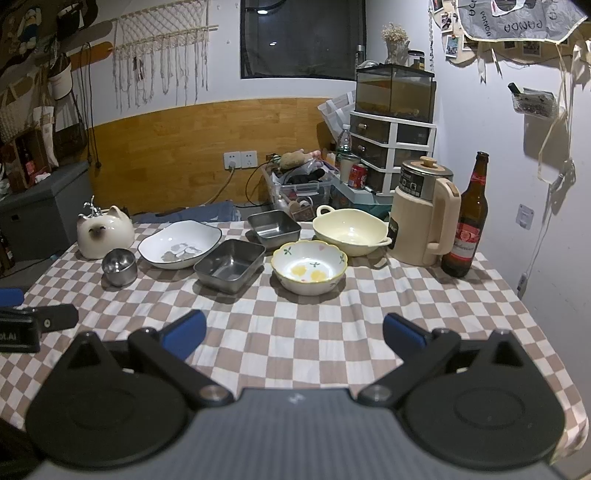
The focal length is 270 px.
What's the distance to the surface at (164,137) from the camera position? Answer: 119.4 centimetres
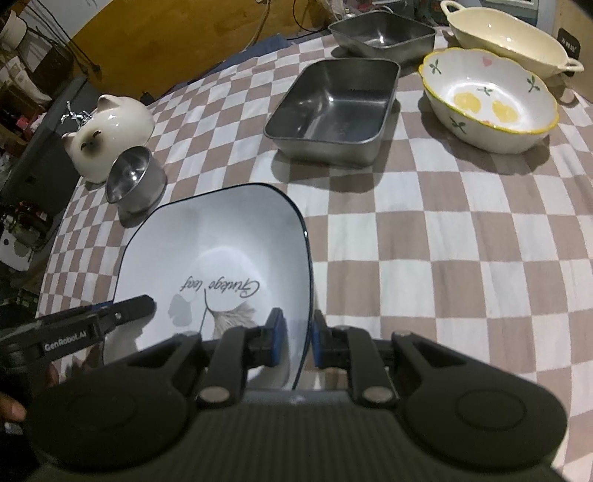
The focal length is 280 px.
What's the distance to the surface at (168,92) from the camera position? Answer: 92.5 centimetres
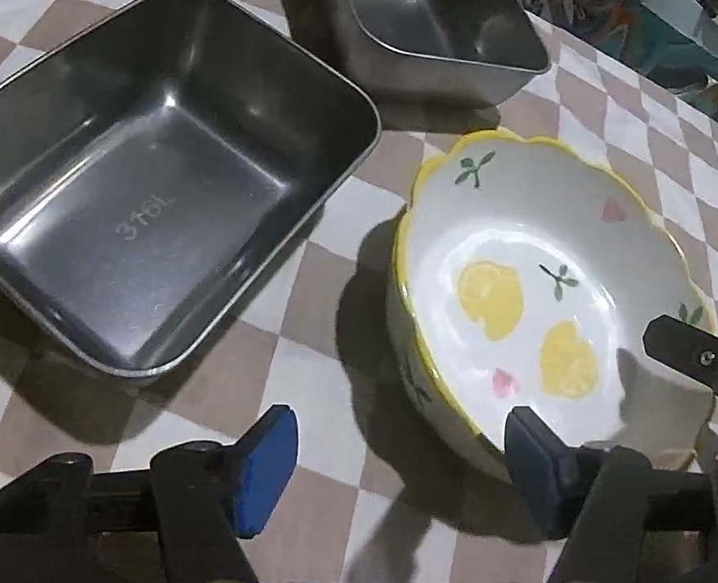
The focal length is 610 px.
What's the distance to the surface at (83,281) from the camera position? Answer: 19.1 centimetres
